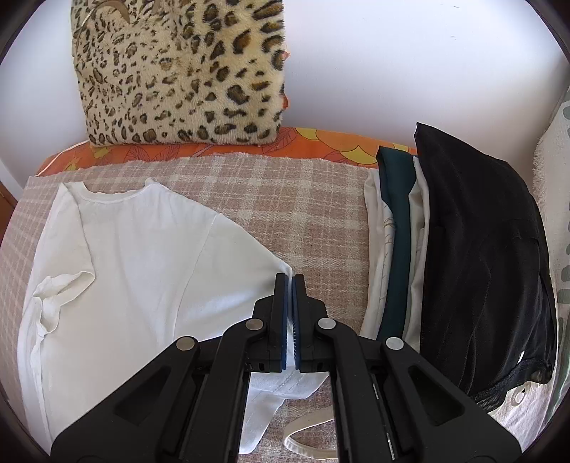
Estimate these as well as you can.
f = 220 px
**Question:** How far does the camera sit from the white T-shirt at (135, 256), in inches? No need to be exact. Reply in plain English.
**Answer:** The white T-shirt at (135, 256) sits 7 in from the camera.

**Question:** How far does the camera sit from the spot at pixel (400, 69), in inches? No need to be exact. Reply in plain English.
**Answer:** The spot at pixel (400, 69) sits 9 in from the camera.

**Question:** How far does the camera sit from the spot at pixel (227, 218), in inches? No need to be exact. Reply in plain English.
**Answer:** The spot at pixel (227, 218) sits 7 in from the camera.

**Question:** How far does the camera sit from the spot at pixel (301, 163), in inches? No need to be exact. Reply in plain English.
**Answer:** The spot at pixel (301, 163) sits 9 in from the camera.

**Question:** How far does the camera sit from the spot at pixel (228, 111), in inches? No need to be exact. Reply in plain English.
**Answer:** The spot at pixel (228, 111) sits 8 in from the camera.

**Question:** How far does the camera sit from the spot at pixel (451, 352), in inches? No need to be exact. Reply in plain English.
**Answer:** The spot at pixel (451, 352) sits 3 in from the camera.

